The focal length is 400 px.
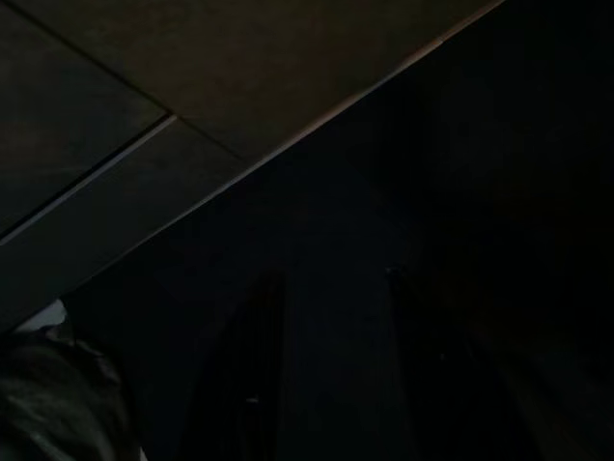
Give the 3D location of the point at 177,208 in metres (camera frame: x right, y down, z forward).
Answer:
(-0.210, -0.036, 0.634)

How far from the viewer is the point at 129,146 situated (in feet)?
1.24

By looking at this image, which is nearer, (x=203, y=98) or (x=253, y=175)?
(x=203, y=98)

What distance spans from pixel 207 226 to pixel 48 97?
1.490ft

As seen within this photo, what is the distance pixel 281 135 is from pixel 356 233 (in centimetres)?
21.2

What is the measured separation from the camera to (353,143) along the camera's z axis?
0.68 m

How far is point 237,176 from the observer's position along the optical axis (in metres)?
0.69

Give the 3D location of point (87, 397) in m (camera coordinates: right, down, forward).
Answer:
(-0.365, 0.278, 0.650)

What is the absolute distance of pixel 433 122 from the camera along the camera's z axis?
0.66 m

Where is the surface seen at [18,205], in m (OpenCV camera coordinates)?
(-0.269, -0.023, 0.365)

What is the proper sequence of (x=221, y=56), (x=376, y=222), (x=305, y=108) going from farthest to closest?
(x=376, y=222) → (x=305, y=108) → (x=221, y=56)

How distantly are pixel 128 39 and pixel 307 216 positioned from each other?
17.88 inches

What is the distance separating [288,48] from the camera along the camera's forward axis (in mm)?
377

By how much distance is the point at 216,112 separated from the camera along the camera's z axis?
0.41m

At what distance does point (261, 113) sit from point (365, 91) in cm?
22.1

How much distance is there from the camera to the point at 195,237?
71.9 cm

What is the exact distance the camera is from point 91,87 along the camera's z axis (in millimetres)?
282

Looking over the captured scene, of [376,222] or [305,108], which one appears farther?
[376,222]

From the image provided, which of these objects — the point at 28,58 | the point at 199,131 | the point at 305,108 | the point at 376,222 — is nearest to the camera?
the point at 28,58

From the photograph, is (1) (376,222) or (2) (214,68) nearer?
(2) (214,68)

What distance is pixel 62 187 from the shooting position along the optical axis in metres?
0.38

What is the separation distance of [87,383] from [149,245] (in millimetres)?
252

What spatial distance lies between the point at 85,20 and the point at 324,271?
51.3cm
